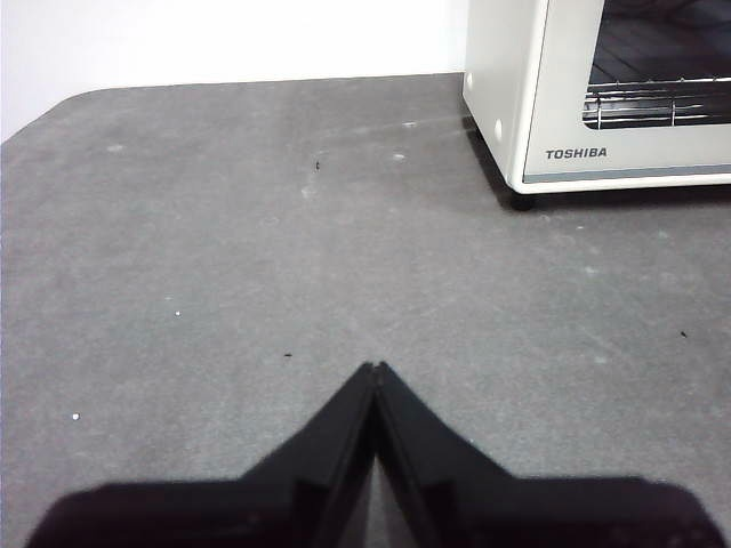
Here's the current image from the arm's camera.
Operator: Looking at this photo, is the TOSHIBA lettering at 576,154 or the spot at 266,96 farther from where the picture was taken?
[A] the TOSHIBA lettering at 576,154
[B] the spot at 266,96
Robot: B
Operator: Using depth, how far is the TOSHIBA lettering at 576,154 from the spot at 266,96?
[A] 7.4 inches
[B] 16.2 inches
Robot: B
Operator: Depth to the spot at 323,170, please.
[A] 10.9 inches
[B] 30.5 inches
[C] 18.3 inches
Robot: C
Operator: what is distance of the spot at 369,461 to the camera
[A] 4.4 inches
[B] 7.2 inches
Robot: A
Operator: In this photo, does the spot at 585,66 lie less than 9 inches from the point the shot was taken from?
[A] No
[B] Yes
Robot: A
